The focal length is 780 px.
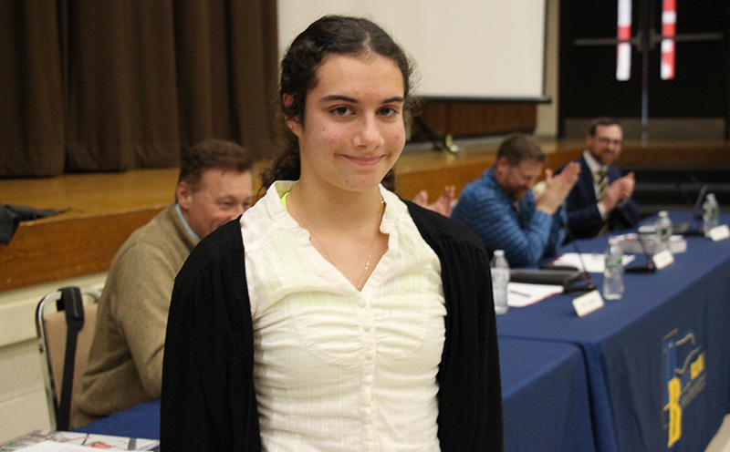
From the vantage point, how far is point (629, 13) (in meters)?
9.27

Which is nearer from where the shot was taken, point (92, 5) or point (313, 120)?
point (313, 120)

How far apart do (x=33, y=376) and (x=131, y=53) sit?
216cm

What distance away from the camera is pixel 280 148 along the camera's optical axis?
1197mm

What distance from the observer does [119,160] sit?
4.02m

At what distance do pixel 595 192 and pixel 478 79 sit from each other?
6.54ft

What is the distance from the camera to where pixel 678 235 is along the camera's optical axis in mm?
3814

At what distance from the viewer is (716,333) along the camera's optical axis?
9.85 ft

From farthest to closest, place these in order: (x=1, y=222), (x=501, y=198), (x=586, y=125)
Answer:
(x=586, y=125)
(x=501, y=198)
(x=1, y=222)

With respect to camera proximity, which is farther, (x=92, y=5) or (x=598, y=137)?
(x=598, y=137)

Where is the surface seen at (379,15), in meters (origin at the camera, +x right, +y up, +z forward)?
(0.09, 1.41, 5.26)

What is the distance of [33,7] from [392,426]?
10.4ft

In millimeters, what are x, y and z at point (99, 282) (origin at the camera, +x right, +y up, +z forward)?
(-901, -194, 2666)

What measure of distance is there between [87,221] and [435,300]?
1792mm

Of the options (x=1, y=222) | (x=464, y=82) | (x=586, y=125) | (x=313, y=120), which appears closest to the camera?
(x=313, y=120)

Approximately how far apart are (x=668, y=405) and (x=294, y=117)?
1877mm

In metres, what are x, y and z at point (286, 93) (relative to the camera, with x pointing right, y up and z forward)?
(-0.11, 0.18, 1.06)

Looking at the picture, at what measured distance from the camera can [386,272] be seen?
3.48 ft

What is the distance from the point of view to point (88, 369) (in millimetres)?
1811

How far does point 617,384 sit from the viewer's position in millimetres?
2080

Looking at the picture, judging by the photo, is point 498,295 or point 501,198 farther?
point 501,198

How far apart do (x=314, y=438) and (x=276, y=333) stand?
0.15 meters

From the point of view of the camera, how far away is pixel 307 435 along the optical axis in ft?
3.37
